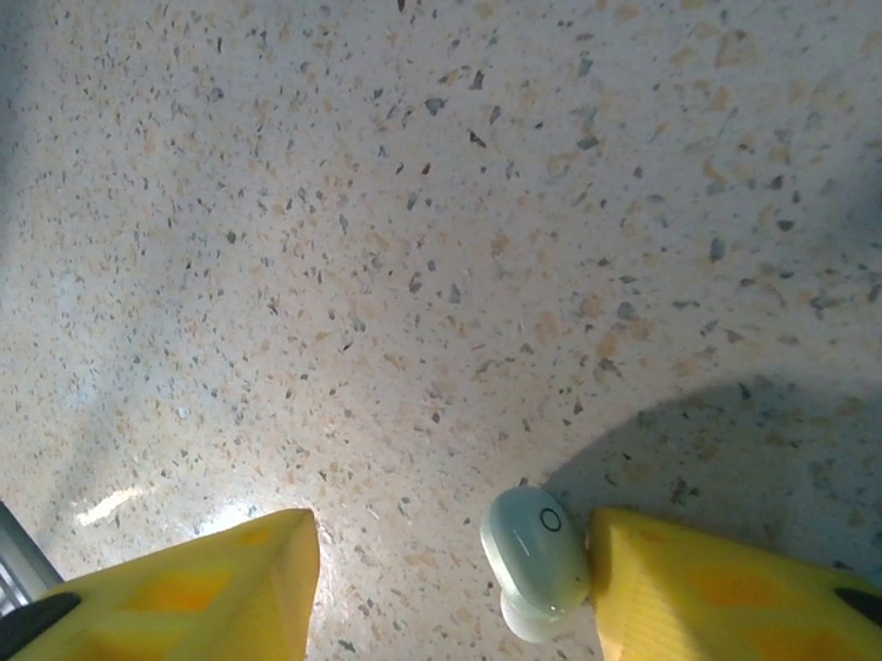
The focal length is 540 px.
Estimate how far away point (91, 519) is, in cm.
22.4
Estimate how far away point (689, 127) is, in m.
0.078
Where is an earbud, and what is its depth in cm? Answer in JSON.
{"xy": [538, 558], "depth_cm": 8.5}
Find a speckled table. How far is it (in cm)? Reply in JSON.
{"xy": [415, 276], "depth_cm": 11.0}
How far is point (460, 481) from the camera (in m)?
0.109
